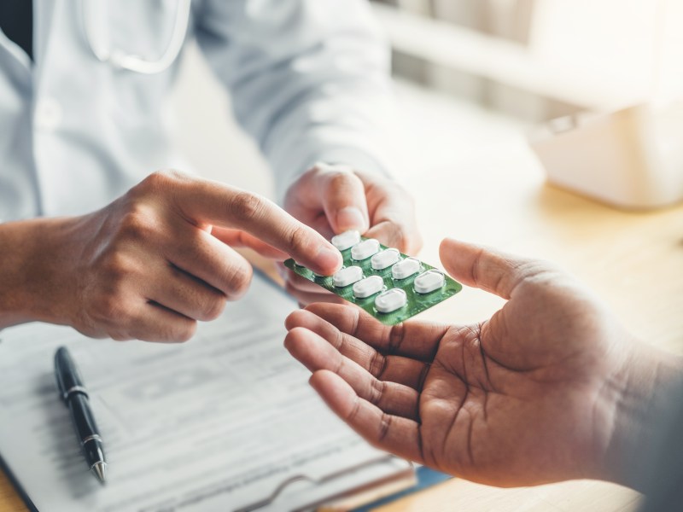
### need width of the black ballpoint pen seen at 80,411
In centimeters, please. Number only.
1.1

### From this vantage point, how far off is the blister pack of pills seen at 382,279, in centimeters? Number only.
65.1

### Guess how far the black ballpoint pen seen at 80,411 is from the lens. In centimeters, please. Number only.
65.9

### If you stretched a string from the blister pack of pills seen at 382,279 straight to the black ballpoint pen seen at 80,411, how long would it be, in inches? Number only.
7.4

